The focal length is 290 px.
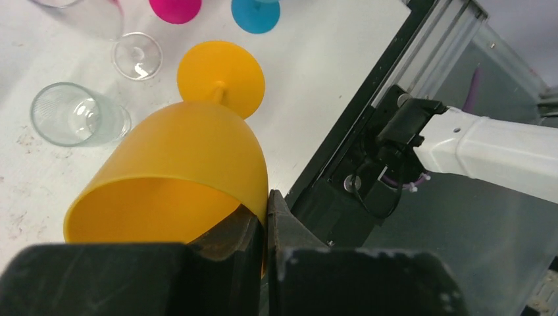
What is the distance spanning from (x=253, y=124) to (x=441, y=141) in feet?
0.847

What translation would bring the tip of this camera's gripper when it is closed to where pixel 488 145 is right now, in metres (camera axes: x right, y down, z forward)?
(0.206, -0.032, 0.118)

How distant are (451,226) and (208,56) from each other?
1.724ft

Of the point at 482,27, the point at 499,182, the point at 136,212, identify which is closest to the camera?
the point at 136,212

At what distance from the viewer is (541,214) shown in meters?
0.564

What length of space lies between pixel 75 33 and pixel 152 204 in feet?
1.233

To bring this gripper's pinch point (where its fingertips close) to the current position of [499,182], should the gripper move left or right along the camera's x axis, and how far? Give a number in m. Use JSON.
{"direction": "right", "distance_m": 0.222}

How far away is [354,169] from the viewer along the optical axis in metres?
0.475

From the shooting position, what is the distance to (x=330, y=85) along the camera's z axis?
0.462 meters

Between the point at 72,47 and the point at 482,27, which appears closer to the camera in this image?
the point at 72,47

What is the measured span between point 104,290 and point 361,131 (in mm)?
474

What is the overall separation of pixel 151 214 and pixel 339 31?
1.394 ft

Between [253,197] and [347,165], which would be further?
[347,165]

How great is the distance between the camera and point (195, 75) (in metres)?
0.222

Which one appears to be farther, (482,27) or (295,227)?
(482,27)

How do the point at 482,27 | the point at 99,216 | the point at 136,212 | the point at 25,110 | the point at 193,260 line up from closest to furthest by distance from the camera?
the point at 193,260 < the point at 99,216 < the point at 136,212 < the point at 25,110 < the point at 482,27

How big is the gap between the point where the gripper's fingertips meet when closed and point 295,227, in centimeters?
5.9

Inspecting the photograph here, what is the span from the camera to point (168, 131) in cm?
11.5

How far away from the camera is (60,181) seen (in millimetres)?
399

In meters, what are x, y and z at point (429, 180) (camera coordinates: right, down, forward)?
(0.272, 0.033, 0.507)

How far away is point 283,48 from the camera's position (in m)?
0.444

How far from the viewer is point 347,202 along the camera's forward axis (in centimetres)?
47.9

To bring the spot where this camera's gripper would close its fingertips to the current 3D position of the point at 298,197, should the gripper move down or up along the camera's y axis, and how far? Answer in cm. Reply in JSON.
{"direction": "down", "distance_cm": 4.3}

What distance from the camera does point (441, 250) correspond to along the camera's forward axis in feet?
1.720

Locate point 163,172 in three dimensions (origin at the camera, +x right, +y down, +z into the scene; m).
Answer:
(-0.038, 0.004, 0.095)

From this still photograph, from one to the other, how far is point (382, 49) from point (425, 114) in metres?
0.193

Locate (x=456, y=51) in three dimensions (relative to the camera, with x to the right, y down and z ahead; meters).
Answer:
(0.318, -0.196, 0.501)
